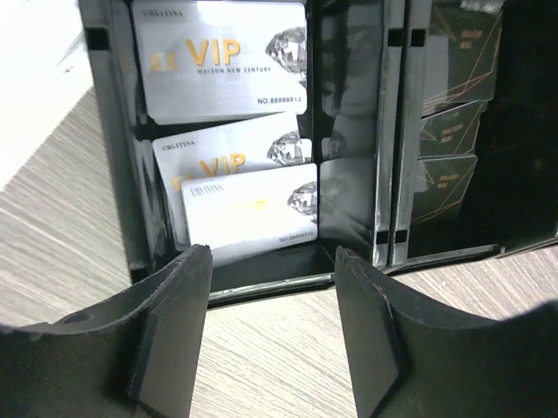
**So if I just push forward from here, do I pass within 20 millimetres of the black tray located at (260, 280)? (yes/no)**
no

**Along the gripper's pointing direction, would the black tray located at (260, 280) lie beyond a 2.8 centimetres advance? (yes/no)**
no

